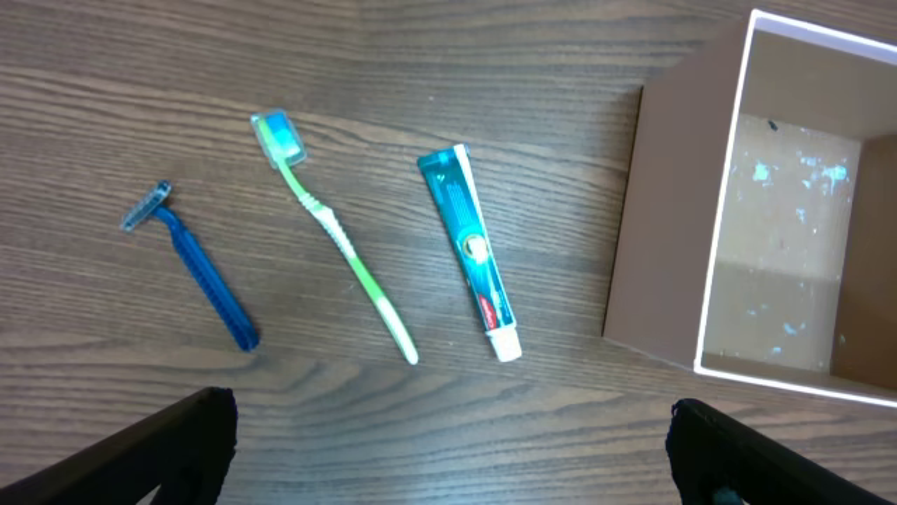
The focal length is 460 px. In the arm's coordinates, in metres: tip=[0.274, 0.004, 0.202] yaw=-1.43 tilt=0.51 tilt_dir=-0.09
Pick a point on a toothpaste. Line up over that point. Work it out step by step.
Toothpaste: pixel (443, 166)
Going straight down, the gripper lands at: (407, 316)
Offset right in the image ≈ 0.022 m
Offset up in the image ≈ 0.099 m
Image right, in the arm's axes = (cos(yaw), sin(yaw)) = (cos(-1.43), sin(-1.43)) = (0.140, -0.990)
Image up, in the arm's axes = (-sin(yaw), cos(yaw)) = (0.990, 0.140)
Move = offset right × image right + offset up × image up = 0.022 × (0.140, -0.990) + 0.099 × (0.990, 0.140) = (0.101, -0.008) m
New position = tip + move = (0.274, 0.004) + (0.101, -0.008) = (0.375, -0.004) m
Length of the move = √(0.101² + (-0.008)²) = 0.101 m
Lined up before the move (within 0.02 m)? 0.101 ≥ 0.02, so no
